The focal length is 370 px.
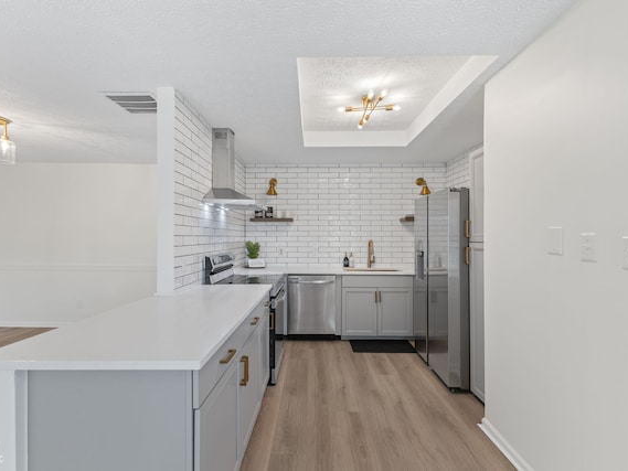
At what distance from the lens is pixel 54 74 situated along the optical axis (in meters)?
2.38

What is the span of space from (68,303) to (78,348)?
192 inches

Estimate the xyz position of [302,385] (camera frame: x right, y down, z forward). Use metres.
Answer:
(-0.10, 1.34, 3.28)

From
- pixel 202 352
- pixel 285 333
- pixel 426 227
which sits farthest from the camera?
pixel 285 333

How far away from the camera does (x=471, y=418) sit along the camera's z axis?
274 centimetres

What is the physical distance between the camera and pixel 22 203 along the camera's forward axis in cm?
531

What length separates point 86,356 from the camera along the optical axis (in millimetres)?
1263

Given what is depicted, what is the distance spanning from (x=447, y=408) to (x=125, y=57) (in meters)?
3.32

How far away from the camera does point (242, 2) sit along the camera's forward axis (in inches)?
64.2

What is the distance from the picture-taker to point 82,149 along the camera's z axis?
451 centimetres

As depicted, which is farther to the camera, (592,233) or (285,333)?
(285,333)

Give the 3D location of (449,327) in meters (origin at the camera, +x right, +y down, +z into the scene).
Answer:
(1.20, 0.81, 3.28)

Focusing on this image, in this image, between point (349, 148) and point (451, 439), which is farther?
point (349, 148)

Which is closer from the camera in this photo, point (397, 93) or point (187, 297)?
point (187, 297)

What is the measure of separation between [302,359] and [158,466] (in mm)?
2819

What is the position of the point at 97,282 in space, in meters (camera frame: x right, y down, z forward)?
(-3.22, 0.71, 5.37)

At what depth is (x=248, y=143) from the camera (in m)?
4.18

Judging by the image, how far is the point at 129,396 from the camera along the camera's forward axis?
127cm

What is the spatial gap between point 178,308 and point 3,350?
2.81ft

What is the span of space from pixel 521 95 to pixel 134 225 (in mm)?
5117

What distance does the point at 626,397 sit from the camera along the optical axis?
1.42 metres

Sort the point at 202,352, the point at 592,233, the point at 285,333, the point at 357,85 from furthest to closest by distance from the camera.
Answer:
the point at 285,333 → the point at 357,85 → the point at 592,233 → the point at 202,352

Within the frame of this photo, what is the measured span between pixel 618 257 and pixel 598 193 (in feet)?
0.93
